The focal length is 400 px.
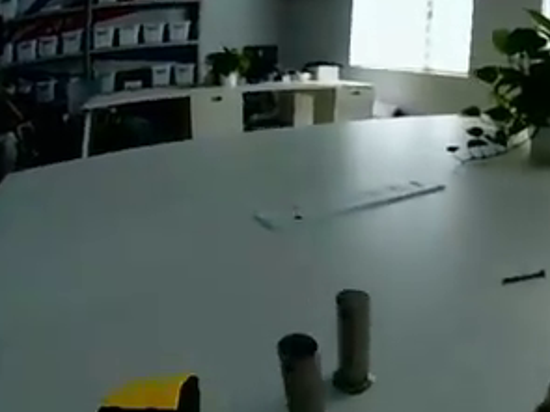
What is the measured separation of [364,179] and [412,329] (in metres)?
0.38

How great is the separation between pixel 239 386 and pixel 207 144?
2.438 ft

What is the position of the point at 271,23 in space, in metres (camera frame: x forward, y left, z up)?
(5.336, 0.174, 2.632)

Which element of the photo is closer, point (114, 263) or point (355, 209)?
point (114, 263)

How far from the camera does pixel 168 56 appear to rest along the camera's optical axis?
4.99 m

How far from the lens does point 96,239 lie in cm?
44.6

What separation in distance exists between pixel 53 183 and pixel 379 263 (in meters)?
0.64

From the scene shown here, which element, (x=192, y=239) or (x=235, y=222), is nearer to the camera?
(x=192, y=239)

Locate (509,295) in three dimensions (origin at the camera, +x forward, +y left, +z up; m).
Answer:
(0.289, -0.198, -0.079)

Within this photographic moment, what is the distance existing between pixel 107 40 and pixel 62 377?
5331 mm

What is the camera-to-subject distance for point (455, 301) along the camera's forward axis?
0.29 m

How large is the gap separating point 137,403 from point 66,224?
47.3cm

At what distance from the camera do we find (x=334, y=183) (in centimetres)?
60.6

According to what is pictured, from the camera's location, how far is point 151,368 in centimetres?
24.8

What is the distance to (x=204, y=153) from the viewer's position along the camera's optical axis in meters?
0.83

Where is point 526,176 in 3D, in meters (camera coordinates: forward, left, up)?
(0.621, -0.461, 0.058)

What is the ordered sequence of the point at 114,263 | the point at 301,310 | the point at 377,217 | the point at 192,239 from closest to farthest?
1. the point at 301,310
2. the point at 114,263
3. the point at 192,239
4. the point at 377,217

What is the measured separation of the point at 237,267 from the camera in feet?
1.23

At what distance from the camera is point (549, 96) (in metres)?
0.65

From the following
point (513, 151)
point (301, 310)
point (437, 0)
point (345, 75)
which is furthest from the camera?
point (345, 75)

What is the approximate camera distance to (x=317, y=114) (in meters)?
3.55

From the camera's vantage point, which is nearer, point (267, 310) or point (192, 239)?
point (267, 310)

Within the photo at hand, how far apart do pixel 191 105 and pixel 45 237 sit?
2.55m
